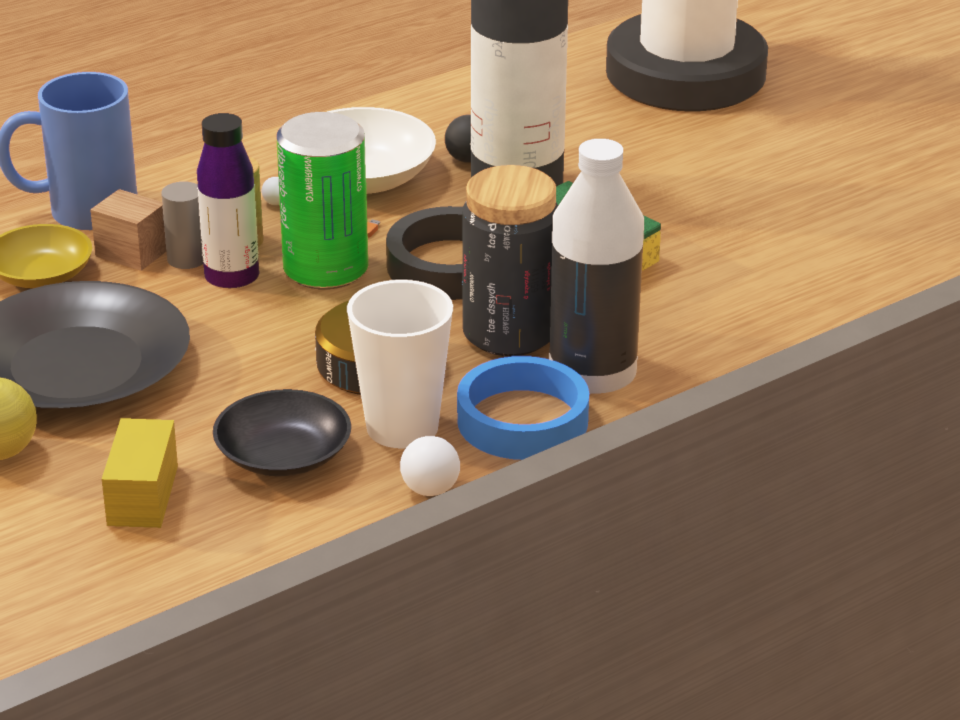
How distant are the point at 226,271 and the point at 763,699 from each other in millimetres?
561

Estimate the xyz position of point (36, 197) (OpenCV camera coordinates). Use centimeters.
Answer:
(-72.5, -26.6, 372.0)

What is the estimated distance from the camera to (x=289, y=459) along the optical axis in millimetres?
1551

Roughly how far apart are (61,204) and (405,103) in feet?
1.12

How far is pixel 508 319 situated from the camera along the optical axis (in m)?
1.64

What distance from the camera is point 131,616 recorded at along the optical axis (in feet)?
4.66

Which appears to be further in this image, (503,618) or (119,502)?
(119,502)

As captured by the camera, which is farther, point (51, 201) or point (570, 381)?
point (51, 201)

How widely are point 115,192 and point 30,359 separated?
0.19m

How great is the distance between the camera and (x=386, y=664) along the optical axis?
3.896ft

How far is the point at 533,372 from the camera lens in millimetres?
1618

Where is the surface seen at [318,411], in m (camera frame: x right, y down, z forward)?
(-0.112, 0.036, 1.582)

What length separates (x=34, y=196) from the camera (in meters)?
3.72

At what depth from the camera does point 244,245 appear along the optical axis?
1725 millimetres

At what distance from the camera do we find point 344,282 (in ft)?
5.70

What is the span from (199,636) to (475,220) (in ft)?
1.90

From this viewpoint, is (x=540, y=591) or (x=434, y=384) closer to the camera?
(x=540, y=591)
